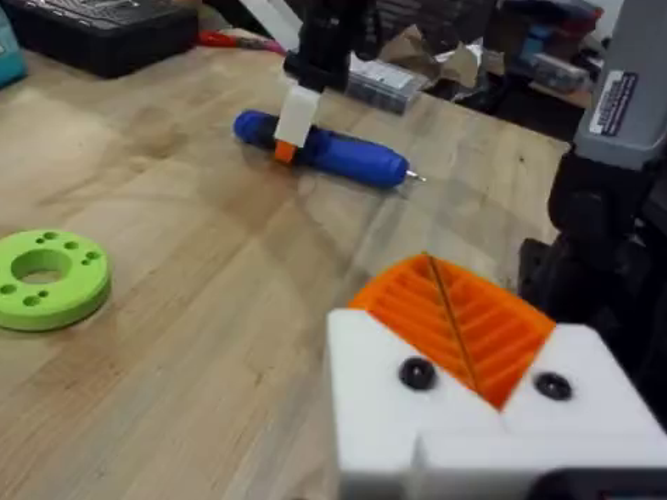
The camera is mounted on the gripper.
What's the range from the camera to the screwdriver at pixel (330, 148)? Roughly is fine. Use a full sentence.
In camera coordinates, the screwdriver at pixel (330, 148) has a depth of 57 centimeters.
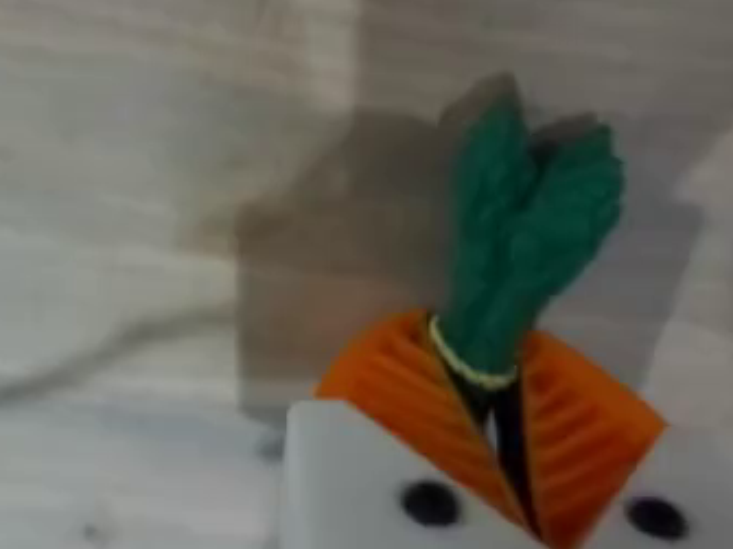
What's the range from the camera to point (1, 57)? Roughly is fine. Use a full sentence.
In camera coordinates, point (1, 57) has a depth of 15 centimeters.
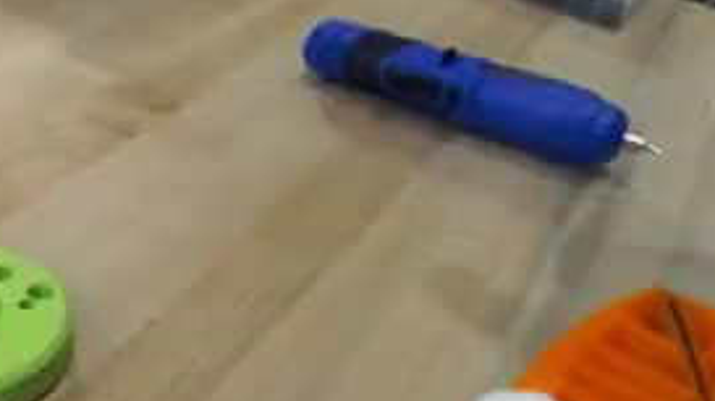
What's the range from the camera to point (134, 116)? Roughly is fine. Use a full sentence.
In camera coordinates, point (134, 116) has a depth of 55 centimeters.
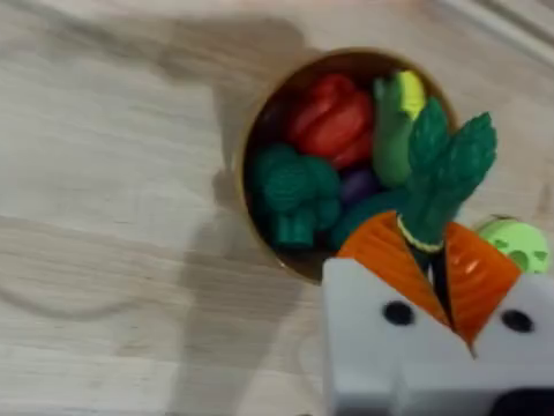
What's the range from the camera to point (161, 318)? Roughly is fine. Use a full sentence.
In camera coordinates, point (161, 318) has a depth of 33 centimeters.
